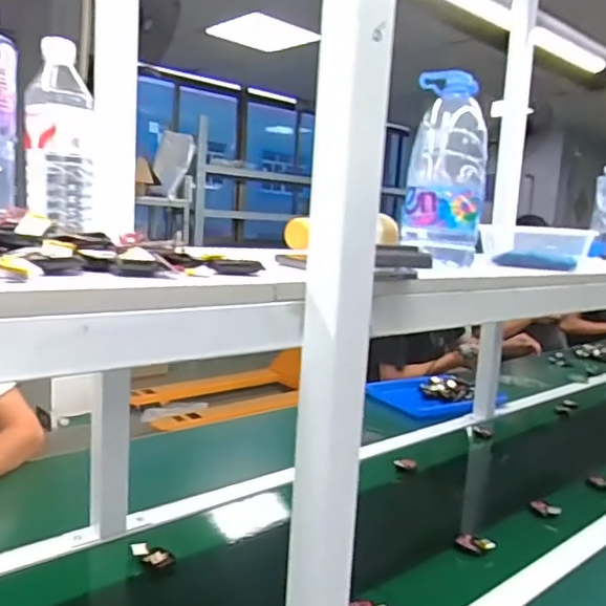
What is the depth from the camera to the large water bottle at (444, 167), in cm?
76.3
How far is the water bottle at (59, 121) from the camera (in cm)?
64.3
